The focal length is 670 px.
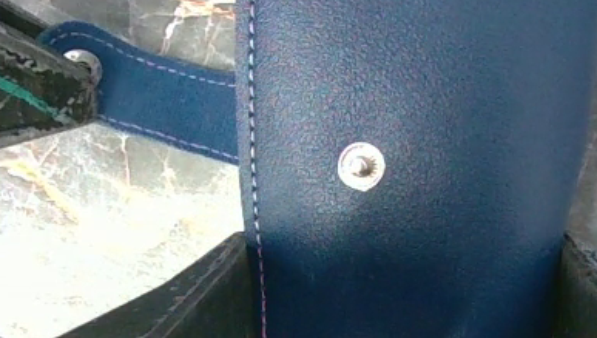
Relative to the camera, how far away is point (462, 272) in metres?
0.120

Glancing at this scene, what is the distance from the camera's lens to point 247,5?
5.07 inches

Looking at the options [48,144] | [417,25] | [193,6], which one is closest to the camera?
[417,25]

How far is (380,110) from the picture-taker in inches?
4.79

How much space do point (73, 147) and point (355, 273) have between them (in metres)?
0.097

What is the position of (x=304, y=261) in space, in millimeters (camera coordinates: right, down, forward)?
(2, 18, 129)

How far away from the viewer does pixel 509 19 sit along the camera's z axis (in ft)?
0.380

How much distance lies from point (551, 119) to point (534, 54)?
0.012 meters

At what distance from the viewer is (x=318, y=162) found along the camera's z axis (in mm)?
126

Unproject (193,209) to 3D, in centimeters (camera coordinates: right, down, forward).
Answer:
(-2.6, 1.0, 17.8)

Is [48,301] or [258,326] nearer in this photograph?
[258,326]

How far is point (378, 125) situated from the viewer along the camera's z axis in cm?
12.2

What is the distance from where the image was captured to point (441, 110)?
0.119 m

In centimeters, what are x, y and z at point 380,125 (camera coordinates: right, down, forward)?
(1.5, -0.8, 12.2)

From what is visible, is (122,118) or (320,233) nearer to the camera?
(320,233)

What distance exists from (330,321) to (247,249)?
2.2 centimetres

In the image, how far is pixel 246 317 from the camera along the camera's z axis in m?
0.133

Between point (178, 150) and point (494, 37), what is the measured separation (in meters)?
0.091

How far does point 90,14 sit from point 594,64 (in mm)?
126

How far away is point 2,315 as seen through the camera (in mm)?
204

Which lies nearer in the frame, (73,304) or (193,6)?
(193,6)

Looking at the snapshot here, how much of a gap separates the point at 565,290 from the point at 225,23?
101 mm

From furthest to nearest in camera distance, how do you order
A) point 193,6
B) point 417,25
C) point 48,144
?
point 48,144 > point 193,6 > point 417,25
